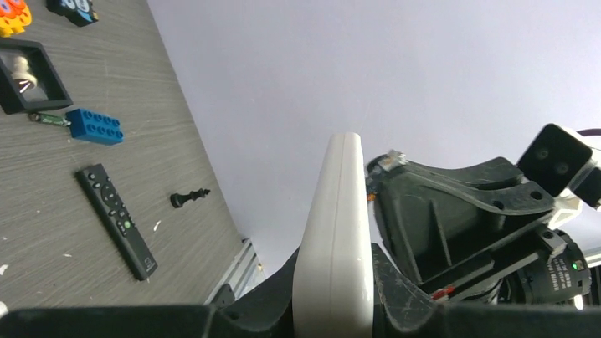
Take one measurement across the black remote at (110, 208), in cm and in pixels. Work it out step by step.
True size ≈ 15.2 cm
Opposite edges: (87, 166), (148, 277)
Apparent size = √((148 - 87)² + (277 - 166)²) = 127 px
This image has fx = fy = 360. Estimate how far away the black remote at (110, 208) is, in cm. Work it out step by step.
Distance from the camera = focal length · true size / apparent size = 360 · 15.2 / 127 = 43.1 cm
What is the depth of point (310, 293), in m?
0.071
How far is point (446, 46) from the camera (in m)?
0.774
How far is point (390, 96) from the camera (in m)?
0.798
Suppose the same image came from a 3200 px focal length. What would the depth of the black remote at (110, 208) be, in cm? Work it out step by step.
Distance from the camera = focal length · true size / apparent size = 3200 · 15.2 / 127 = 383.0 cm
